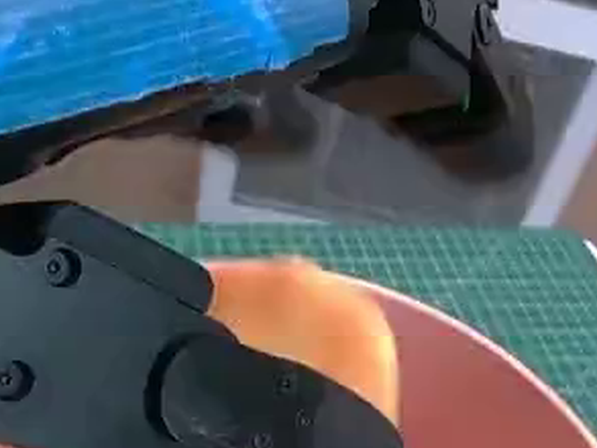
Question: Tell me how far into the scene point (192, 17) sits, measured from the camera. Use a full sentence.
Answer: Point (192, 17) sits 2.6 inches from the camera.

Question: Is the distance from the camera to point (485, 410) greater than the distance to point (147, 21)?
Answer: Yes.

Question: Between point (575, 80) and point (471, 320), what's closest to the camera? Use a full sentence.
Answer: Out of point (575, 80) and point (471, 320), closest to the camera is point (471, 320).

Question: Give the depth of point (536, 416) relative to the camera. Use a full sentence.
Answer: The distance between the lens and point (536, 416) is 9.4 inches.

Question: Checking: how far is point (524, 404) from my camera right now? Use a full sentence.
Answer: The estimated depth of point (524, 404) from the camera is 9.6 inches.

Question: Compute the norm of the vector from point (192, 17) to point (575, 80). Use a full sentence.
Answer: Measured point to point, point (192, 17) and point (575, 80) are 51.2 inches apart.

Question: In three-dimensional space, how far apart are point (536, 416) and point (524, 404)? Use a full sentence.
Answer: From point (536, 416) to point (524, 404) it is 0.2 inches.

